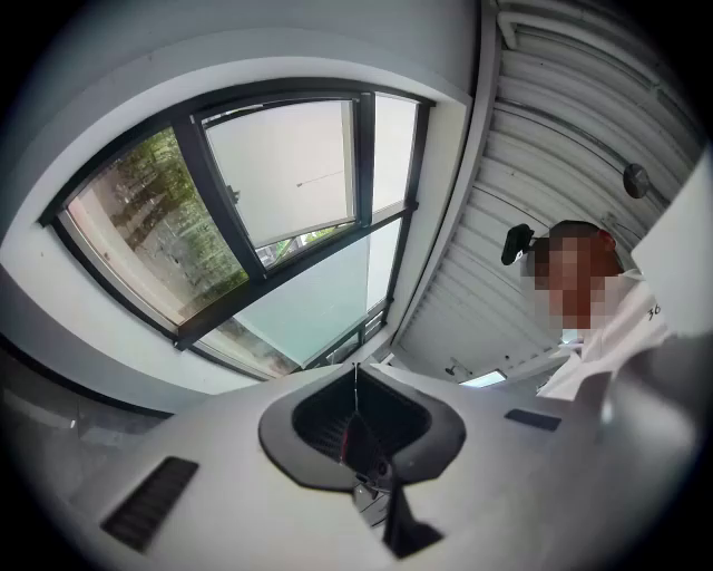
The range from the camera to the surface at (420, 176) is 136 cm.
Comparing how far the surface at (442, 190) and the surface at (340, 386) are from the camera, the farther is the surface at (442, 190).
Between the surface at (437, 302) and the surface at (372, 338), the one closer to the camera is the surface at (437, 302).
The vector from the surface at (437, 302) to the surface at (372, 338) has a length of 159 cm.
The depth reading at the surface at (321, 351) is 229 cm.
